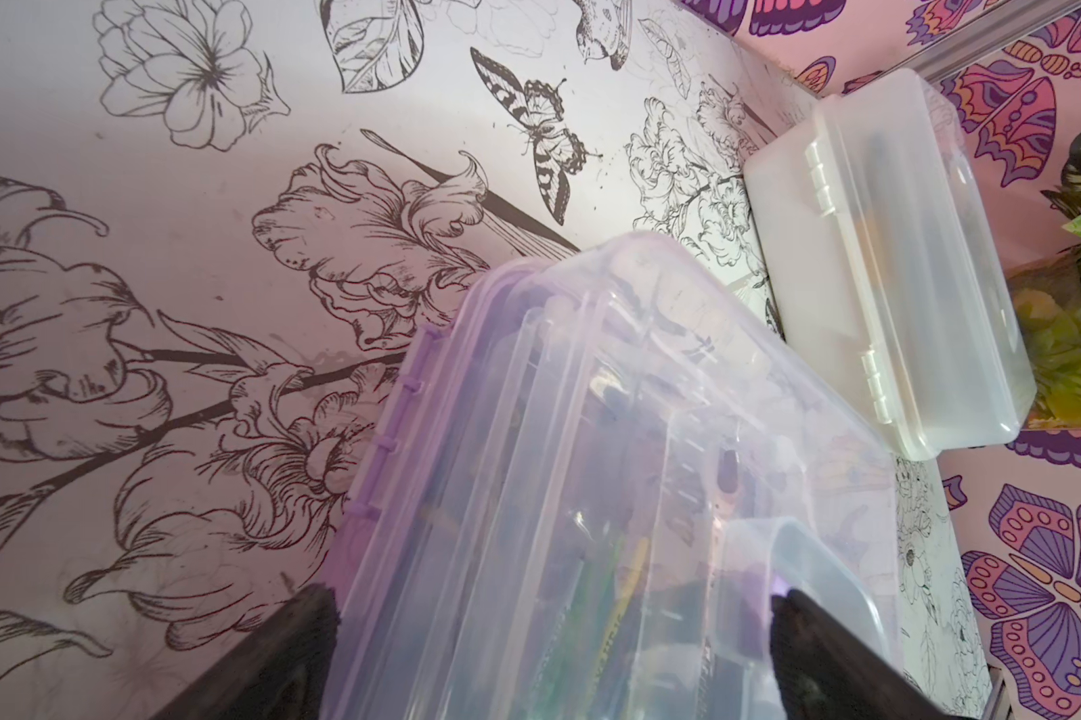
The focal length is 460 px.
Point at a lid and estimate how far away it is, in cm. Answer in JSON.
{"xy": [864, 193], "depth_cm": 33.3}
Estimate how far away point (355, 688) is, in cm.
13.8
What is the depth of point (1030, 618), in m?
0.551
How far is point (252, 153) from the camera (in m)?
0.170
